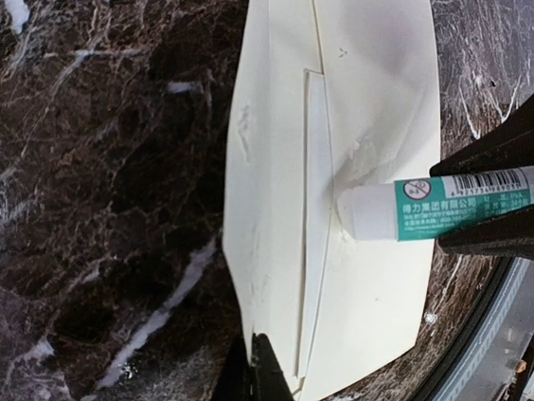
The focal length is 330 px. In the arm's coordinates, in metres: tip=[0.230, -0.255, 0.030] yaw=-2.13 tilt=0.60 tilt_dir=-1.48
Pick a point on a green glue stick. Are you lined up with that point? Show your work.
Green glue stick: at (420, 209)
Where the gripper would land if lowered vertically: (227, 324)
Gap right in the image ≈ 0.056 m
Gap up in the image ≈ 0.041 m
Image right, in the arm's axes = (cos(yaw), sin(yaw)) = (cos(-2.13), sin(-2.13)) = (-0.531, -0.848)
Image up, in the arm's axes = (-sin(yaw), cos(yaw)) = (0.848, -0.531)
Move = gap right × image right + gap up × image up = 0.056 × (-0.531, -0.848) + 0.041 × (0.848, -0.531) = (0.005, -0.069) m
Target = tip + move = (0.230, -0.255) + (0.005, -0.069) = (0.235, -0.324) m
Length of the move = √(0.005² + (-0.069)²) = 0.069 m
Lined up (within 0.02 m)? 0.069 ≥ 0.02, so no
